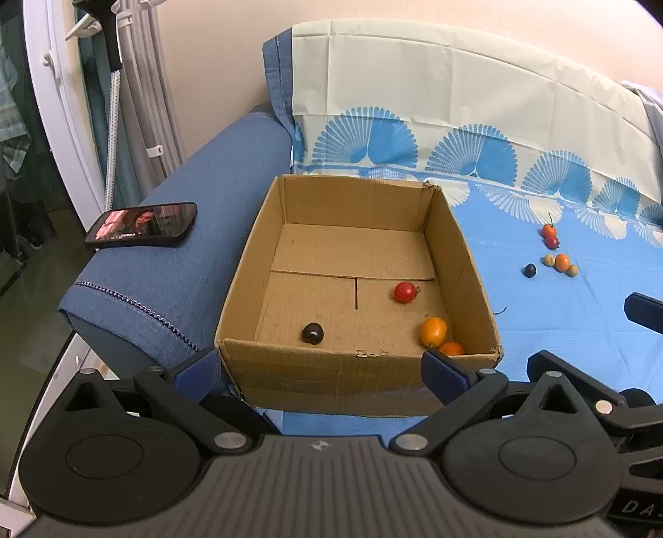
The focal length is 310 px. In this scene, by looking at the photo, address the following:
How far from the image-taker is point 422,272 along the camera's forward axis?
1.548ft

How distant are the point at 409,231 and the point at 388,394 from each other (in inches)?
13.18

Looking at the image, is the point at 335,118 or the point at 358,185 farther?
the point at 335,118

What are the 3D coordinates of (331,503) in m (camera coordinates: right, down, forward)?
(0.001, 0.038, 0.042)

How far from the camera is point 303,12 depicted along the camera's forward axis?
634mm

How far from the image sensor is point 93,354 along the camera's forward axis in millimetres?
834

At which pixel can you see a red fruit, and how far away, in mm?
(404, 293), 419 mm

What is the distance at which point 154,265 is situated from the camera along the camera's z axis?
31.1 cm

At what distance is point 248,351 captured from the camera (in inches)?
10.61

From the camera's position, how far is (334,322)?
41.0cm

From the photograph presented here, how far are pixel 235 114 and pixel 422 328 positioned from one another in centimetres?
90.5

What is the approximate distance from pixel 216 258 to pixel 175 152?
80.3 cm

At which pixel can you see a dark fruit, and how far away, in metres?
(312, 332), 0.370 metres

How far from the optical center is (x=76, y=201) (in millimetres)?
783

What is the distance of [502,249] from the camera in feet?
1.803

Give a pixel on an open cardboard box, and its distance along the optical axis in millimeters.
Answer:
(361, 373), 276 millimeters

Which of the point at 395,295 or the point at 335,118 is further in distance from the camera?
the point at 335,118

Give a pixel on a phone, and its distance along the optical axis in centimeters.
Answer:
(143, 226), 33.5 centimeters

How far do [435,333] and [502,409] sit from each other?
29.4 cm

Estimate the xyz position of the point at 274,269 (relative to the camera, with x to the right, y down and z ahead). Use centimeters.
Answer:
(-7.6, -1.2, 47.5)

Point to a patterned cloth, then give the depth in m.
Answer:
(560, 331), 0.401 m
